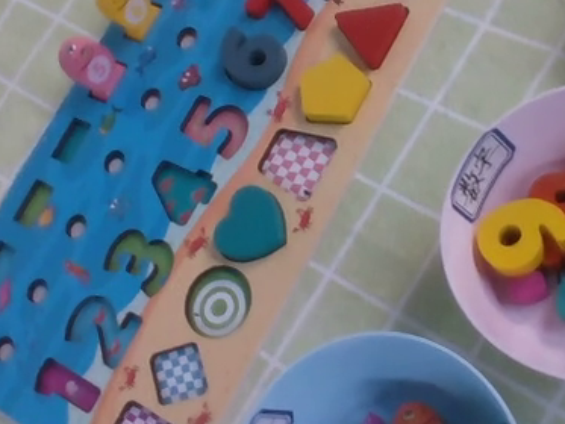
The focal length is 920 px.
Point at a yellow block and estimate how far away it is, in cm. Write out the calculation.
Position in the image: (337, 87)
Edges: (300, 89), (370, 89)
Apparent size = 370 − 300 = 70 px
True size ≈ 3.6 cm
Distance from the camera = focal length × true size / apparent size = 920 × 3.6 / 70 = 47.3 cm
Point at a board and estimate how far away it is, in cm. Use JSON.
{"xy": [108, 314], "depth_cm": 46.2}
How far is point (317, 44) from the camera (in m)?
0.472
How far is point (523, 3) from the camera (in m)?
0.441
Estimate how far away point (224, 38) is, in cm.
48.4
